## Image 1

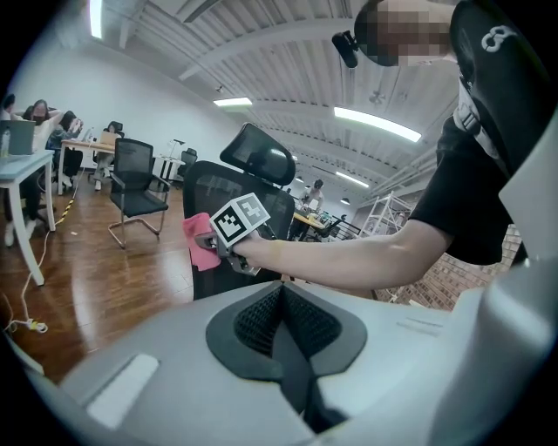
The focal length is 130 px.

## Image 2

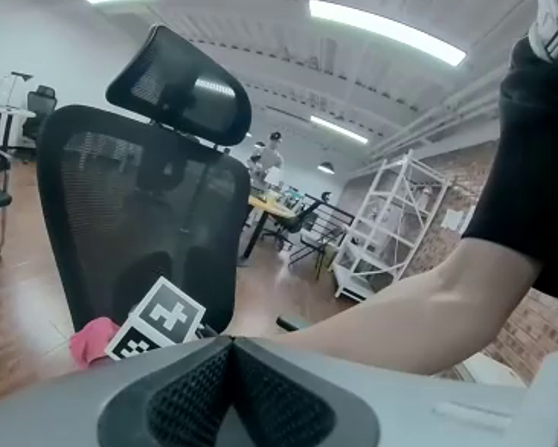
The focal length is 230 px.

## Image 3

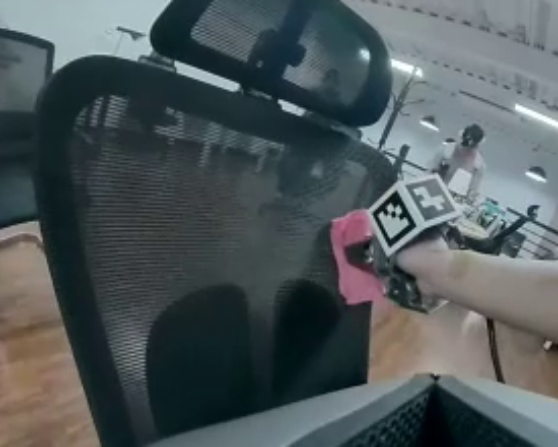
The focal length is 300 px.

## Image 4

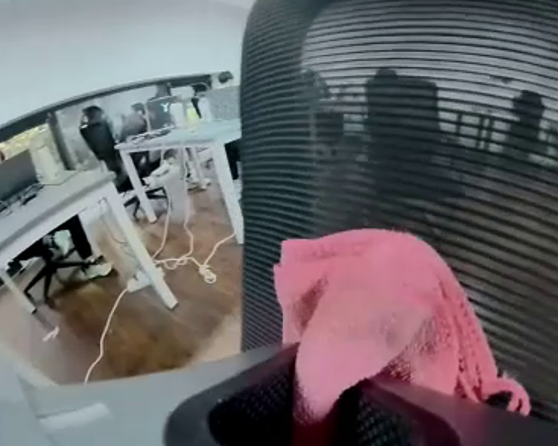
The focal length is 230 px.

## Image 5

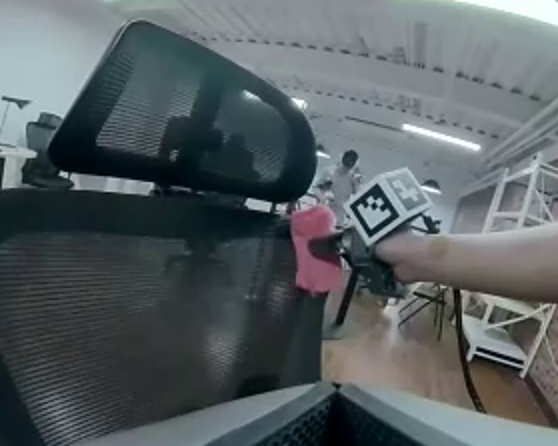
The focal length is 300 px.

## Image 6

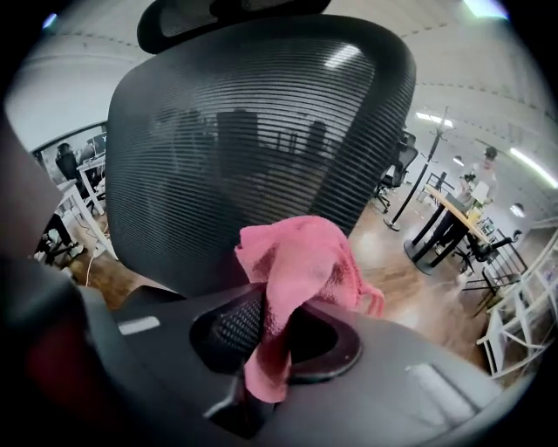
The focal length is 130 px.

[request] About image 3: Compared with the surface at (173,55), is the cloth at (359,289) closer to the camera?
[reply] no
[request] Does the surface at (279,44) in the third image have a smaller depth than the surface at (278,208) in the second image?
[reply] yes
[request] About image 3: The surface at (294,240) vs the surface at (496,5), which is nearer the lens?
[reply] the surface at (294,240)
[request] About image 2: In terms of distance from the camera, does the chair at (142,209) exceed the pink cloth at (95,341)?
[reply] yes
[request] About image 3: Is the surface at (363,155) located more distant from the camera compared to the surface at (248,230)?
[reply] yes
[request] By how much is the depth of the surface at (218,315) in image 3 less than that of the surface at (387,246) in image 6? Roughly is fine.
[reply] 1.0 m
